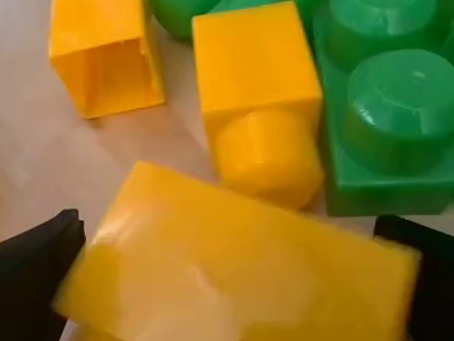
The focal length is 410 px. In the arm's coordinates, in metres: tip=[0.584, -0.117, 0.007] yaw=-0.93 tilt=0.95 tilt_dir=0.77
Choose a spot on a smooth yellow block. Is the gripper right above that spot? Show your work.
Smooth yellow block: pixel (261, 94)
Going straight down, the gripper lands at: (236, 239)
Error right in the image ≈ 0.010 m
Error up in the image ≈ 0.025 m
Image right, in the arm's axes = (cos(yaw), sin(yaw)) = (cos(-0.93), sin(-0.93)) = (0.598, -0.802)
Image up, in the arm's axes = (-sin(yaw), cos(yaw)) = (0.802, 0.598)
Move = error right * image right + error up * image up = 0.010 * (0.598, -0.802) + 0.025 * (0.802, 0.598) = (0.026, 0.007) m
Goal = tip + move = (0.584, -0.117) + (0.026, 0.007) = (0.610, -0.110) m
Length of the move = sqrt(0.026^2 + 0.007^2) = 0.027 m
Lined up (within 0.02 m)? 0.027 >= 0.02, so no
